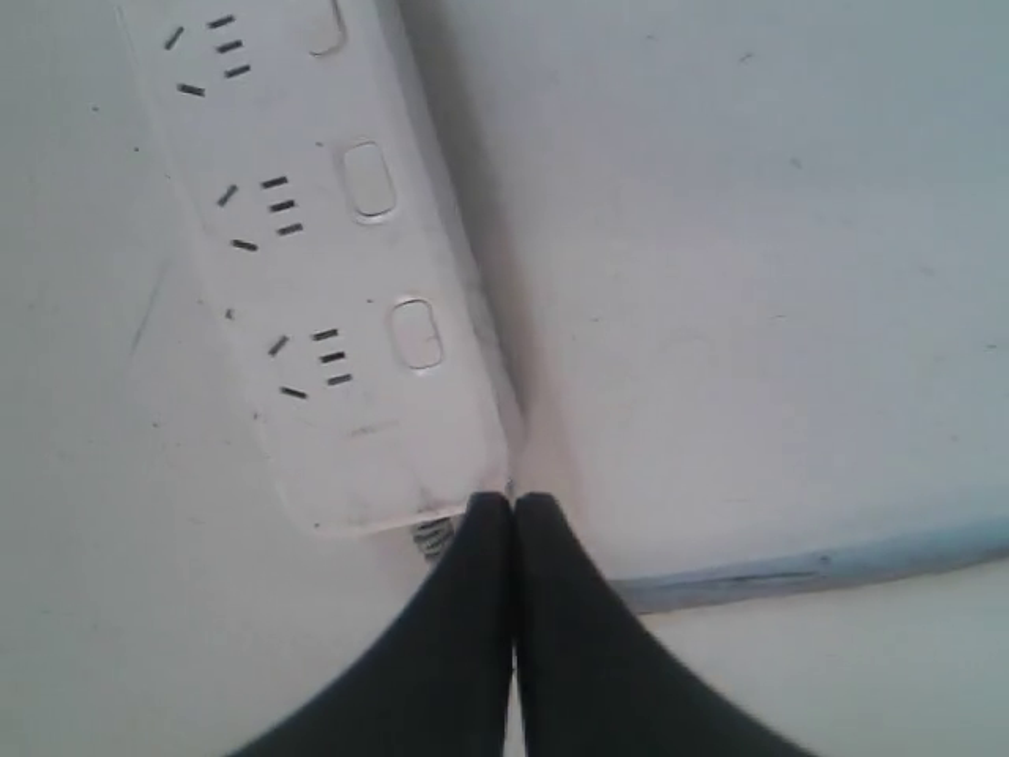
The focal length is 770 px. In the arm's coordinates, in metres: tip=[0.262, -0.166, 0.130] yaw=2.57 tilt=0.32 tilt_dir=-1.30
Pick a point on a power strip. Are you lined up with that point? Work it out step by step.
Power strip: pixel (316, 268)
Where the gripper would land: (599, 396)
Error right in the picture ~ -0.074 m
Error up in the picture ~ 0.038 m
Picture right, in the arm's axes = (cos(yaw), sin(yaw)) = (cos(2.57), sin(2.57)) = (-0.841, 0.541)
Picture up, in the arm's axes = (-sin(yaw), cos(yaw)) = (-0.541, -0.841)
Move = error right * picture right + error up * picture up = -0.074 * (-0.841, 0.541) + 0.038 * (-0.541, -0.841) = (0.042, -0.072) m
Target = tip + move = (0.262, -0.166) + (0.042, -0.072) = (0.304, -0.238) m
Length of the move = sqrt(0.042**2 + (-0.072)**2) = 0.083 m
Lined up (within 0.02 m)? 0.083 >= 0.02, so no
